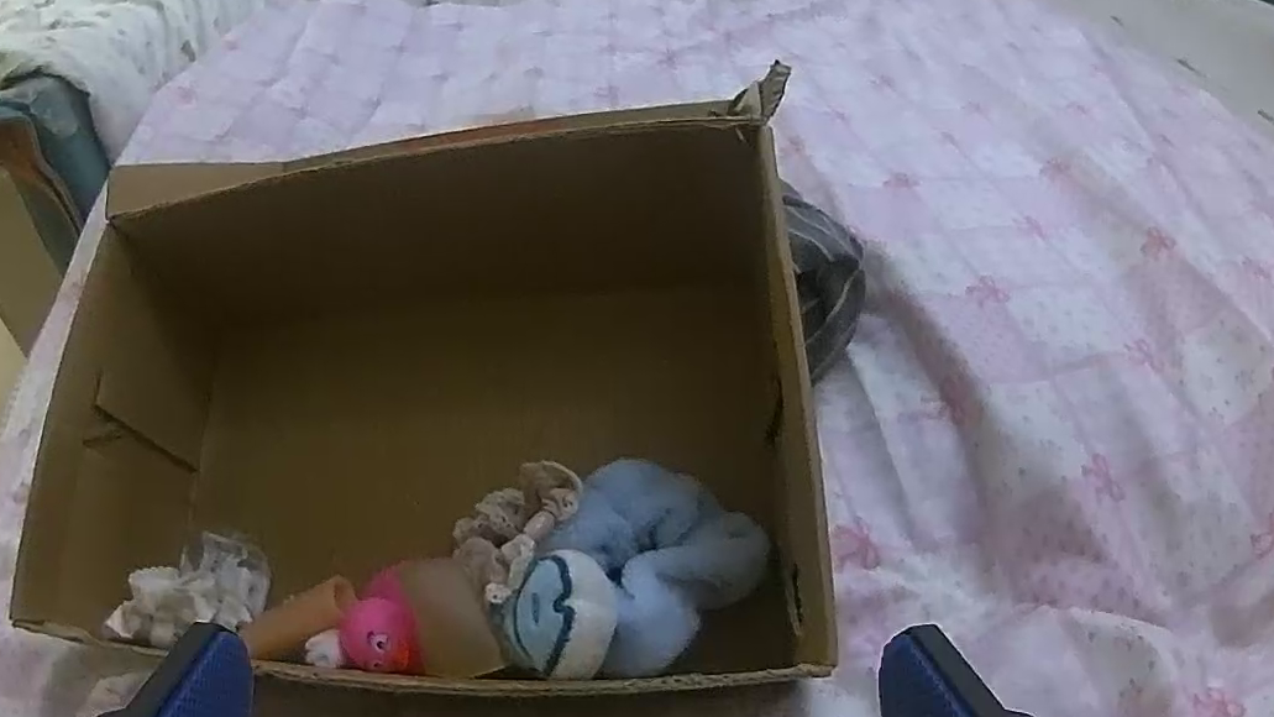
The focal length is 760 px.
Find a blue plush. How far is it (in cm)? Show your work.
Pixel: (676, 555)
Endpoints: (582, 492), (700, 622)
Apparent size = sqrt((700 - 582)**2 + (622 - 492)**2) = 176 px
Real size ~ 6.3 cm
Distance from the camera = focal length * real size / apparent size = 760 * 6.3 / 176 = 27.2 cm
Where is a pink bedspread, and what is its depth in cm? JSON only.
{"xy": [1149, 427], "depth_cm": 27.9}
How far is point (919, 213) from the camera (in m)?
0.429
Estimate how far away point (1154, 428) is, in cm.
27.7
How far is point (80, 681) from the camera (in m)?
0.282
